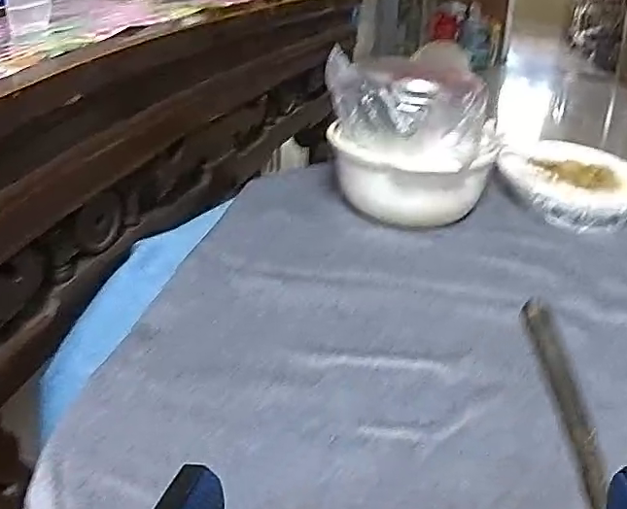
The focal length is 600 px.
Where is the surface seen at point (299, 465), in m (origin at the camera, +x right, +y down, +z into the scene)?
(-0.011, 0.128, 0.347)

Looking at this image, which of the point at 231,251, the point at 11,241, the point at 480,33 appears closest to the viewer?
the point at 11,241

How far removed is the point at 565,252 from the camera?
0.57 metres

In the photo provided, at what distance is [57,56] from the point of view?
18.02 inches

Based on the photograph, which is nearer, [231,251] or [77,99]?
[77,99]

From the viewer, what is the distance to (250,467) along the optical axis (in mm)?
347

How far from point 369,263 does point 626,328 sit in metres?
0.24

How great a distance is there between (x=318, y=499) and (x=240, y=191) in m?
0.42

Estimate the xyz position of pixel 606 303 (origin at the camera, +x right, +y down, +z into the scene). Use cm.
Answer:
(26.2, 4.1, 49.0)

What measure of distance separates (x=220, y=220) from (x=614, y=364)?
411 millimetres

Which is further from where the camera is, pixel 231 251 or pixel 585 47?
pixel 585 47

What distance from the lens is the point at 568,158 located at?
2.423 ft

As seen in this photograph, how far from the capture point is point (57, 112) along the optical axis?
0.42 meters

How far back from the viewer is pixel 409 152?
0.56m

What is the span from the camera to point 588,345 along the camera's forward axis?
1.441 ft

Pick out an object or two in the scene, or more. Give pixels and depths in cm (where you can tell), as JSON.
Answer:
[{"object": "dark wooden sideboard", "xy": [42, 155], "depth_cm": 42.0}, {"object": "plastic bag", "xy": [411, 110], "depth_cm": 55.1}, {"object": "covered dish", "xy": [576, 185]}]

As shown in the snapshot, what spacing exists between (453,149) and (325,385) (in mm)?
273

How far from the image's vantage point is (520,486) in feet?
1.07
